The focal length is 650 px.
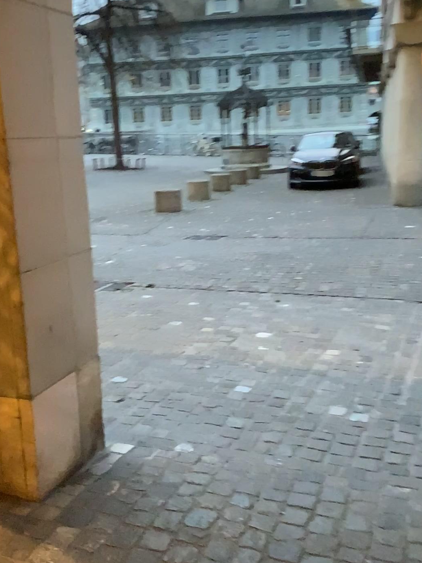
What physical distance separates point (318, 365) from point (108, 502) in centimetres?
178

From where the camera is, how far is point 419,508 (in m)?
2.29

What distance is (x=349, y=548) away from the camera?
2056 mm

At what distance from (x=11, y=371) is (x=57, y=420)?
0.96 ft

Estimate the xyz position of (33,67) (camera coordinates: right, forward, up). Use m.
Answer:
(-0.61, 2.18, 0.74)

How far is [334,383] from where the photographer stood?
3.49m

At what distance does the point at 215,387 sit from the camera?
11.4 feet

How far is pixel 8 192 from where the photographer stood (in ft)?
6.99

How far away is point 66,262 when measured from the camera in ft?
8.00

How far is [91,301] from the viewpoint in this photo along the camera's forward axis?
8.73 feet

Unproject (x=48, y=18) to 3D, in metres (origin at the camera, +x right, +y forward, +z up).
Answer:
(-0.57, 2.20, 0.91)

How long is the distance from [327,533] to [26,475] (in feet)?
3.46

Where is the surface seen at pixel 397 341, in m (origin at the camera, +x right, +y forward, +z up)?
(1.20, 4.19, -0.38)

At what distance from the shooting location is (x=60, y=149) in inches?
91.2

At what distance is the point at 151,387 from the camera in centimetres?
353
